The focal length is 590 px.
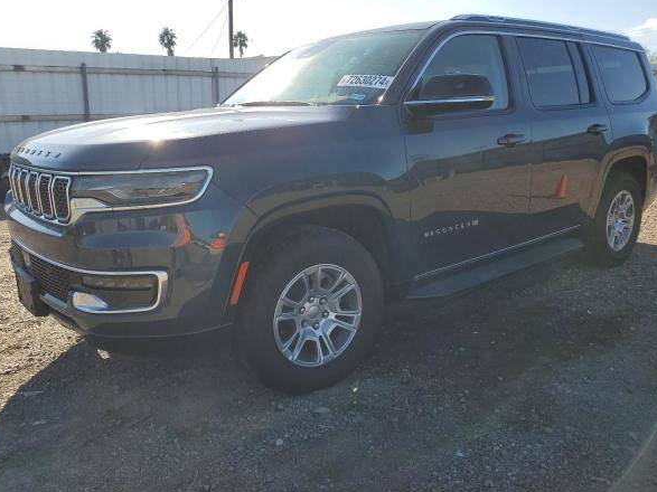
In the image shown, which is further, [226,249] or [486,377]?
[486,377]

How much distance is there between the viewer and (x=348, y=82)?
3.57 meters

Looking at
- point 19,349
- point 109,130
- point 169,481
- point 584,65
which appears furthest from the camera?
point 584,65

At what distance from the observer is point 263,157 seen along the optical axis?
9.18ft

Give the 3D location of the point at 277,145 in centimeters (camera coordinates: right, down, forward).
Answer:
(-25, -48, 286)

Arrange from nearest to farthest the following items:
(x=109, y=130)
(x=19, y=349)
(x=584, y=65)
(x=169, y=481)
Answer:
(x=169, y=481) → (x=109, y=130) → (x=19, y=349) → (x=584, y=65)

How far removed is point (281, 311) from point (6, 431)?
148 cm

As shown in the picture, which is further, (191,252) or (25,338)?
(25,338)

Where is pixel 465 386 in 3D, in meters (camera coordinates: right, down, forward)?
(0.77, 0.79, 3.32)

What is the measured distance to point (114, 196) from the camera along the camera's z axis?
2.58 m

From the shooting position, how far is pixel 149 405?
3.17 m

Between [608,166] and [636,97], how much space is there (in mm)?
986

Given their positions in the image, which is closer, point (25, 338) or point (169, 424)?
point (169, 424)

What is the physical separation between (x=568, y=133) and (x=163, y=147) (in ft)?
10.2

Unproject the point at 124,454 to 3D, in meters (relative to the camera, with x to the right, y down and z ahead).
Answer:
(-0.94, 0.96, 2.74)

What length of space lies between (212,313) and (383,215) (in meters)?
1.08

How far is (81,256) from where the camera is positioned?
2632 mm

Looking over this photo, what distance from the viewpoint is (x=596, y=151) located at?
4753 millimetres

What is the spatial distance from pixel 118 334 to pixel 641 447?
248 cm

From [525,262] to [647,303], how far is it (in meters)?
1.19

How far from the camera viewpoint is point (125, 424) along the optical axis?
2993 mm

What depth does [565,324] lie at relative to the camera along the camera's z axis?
4.20m

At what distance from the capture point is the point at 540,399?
10.4 feet
